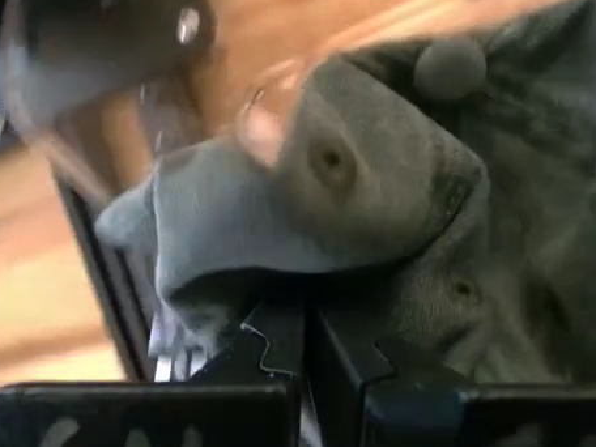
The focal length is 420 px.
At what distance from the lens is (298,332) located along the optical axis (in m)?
0.074

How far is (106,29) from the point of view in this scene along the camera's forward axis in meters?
0.168

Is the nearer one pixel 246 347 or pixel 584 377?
pixel 246 347

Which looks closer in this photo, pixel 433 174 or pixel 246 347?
pixel 246 347

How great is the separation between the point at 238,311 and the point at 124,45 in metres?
0.131

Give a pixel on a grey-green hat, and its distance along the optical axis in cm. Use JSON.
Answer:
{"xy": [396, 181], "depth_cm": 10.0}

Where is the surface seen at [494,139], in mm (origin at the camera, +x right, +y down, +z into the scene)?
(67, -29, 150)

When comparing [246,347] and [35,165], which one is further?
[35,165]

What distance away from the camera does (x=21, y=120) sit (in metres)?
0.181

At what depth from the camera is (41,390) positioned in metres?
0.033

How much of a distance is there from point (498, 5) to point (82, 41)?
16.3 centimetres

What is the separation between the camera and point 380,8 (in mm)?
168

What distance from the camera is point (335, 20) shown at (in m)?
0.172

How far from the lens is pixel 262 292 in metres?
0.093

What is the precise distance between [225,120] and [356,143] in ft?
0.341

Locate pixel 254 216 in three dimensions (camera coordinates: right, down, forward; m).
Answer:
(-0.009, -0.001, 0.087)

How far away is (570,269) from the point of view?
0.466 feet

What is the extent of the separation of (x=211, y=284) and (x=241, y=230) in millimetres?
14
